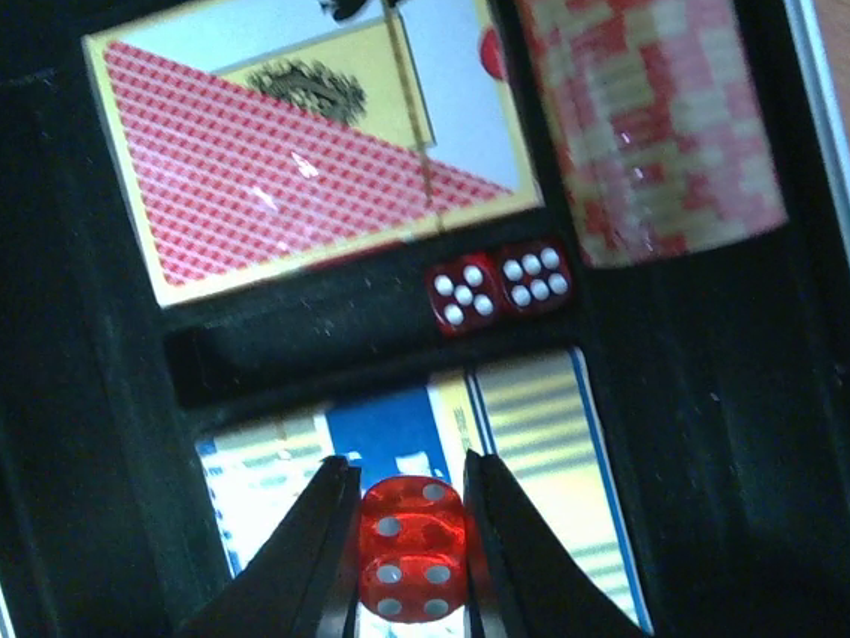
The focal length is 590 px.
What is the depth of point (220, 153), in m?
0.13
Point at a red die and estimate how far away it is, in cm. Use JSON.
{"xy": [411, 514], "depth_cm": 8.7}
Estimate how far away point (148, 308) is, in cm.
14.0
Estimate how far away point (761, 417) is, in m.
0.13
